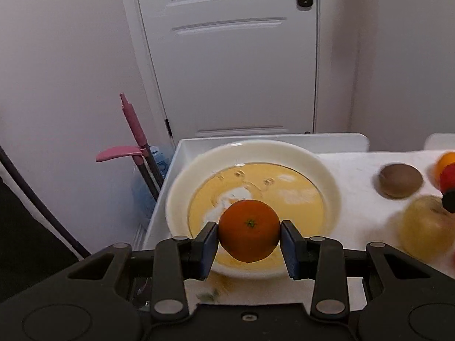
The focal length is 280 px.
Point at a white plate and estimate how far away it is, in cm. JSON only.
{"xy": [293, 157], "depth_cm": 35.6}
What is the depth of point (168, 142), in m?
1.438
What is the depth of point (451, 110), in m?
0.496
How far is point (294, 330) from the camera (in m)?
0.054
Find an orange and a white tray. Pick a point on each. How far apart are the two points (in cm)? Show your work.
Orange: pixel (248, 225), depth ≈ 13.8 cm
White tray: pixel (189, 149), depth ≈ 37.4 cm
Gap across the image ≈ 10.0 cm
Depth gap = 37.4 − 13.8 = 23.6 cm
Total distance = √(gap across the image² + depth gap²) = √(10.0² + 23.6²) = 25.6 cm
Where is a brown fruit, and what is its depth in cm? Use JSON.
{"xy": [399, 180], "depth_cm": 30.2}
